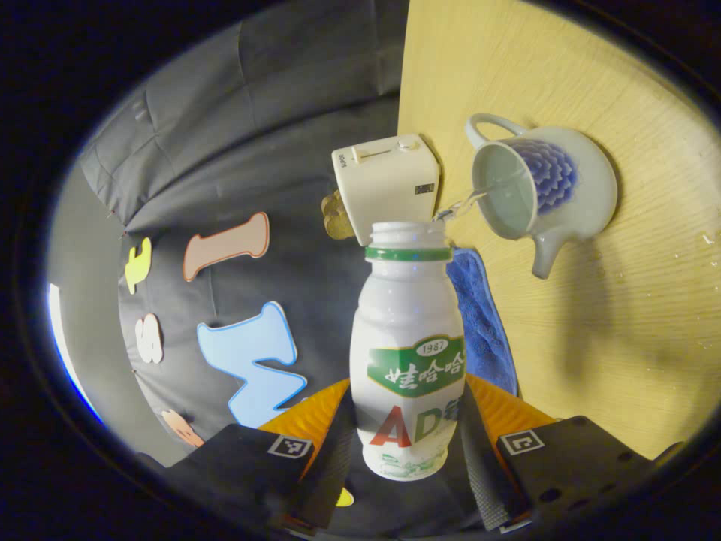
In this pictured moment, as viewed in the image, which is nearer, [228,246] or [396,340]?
[396,340]

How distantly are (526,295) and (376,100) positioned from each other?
590 millimetres

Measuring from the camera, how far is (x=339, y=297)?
0.468 metres

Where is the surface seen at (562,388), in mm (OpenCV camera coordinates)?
(231, 163, 169)

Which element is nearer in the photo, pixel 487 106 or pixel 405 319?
pixel 405 319

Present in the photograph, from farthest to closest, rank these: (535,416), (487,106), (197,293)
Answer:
1. (197,293)
2. (487,106)
3. (535,416)

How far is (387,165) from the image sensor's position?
0.278m

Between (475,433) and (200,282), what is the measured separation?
657 mm

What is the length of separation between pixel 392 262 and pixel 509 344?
307 millimetres

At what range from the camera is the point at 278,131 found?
0.490 metres

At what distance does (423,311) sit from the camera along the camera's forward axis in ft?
0.288

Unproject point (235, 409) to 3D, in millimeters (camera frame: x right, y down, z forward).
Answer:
(-342, 392, 449)

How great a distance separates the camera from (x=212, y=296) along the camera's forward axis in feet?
1.682

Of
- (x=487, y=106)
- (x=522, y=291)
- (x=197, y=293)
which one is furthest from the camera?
(x=197, y=293)

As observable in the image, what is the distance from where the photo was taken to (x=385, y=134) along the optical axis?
51.6 centimetres

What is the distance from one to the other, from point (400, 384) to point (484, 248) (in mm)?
290

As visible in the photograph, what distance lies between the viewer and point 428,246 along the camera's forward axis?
0.293 ft

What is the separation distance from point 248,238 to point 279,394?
40.9 cm

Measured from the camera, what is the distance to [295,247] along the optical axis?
50.5cm

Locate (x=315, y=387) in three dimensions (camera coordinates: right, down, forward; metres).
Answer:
(-0.103, 0.273, 0.436)

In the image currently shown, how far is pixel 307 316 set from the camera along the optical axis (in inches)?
18.41

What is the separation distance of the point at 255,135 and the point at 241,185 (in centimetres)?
15.9
